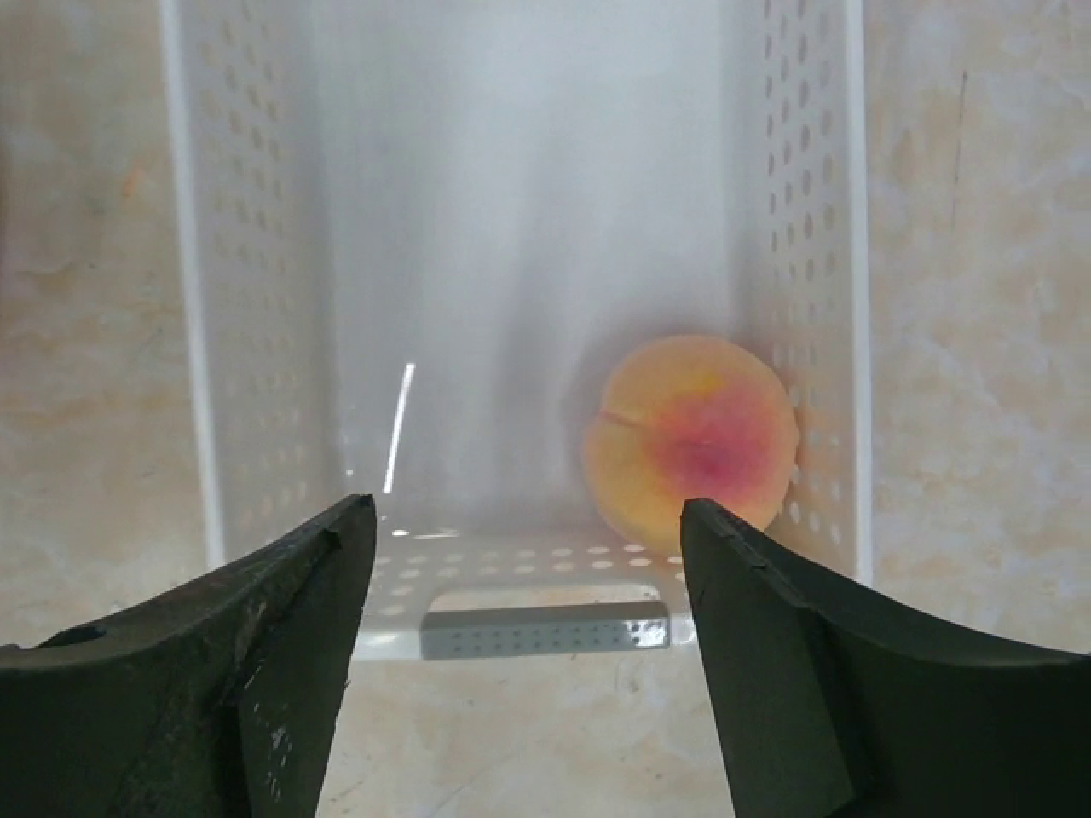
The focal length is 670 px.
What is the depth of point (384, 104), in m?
0.275
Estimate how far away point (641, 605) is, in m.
0.215
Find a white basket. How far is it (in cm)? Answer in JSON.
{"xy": [256, 256], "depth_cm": 22.9}
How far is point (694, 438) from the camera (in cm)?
21.9
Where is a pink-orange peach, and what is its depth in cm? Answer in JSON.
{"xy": [691, 438], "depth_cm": 21.9}
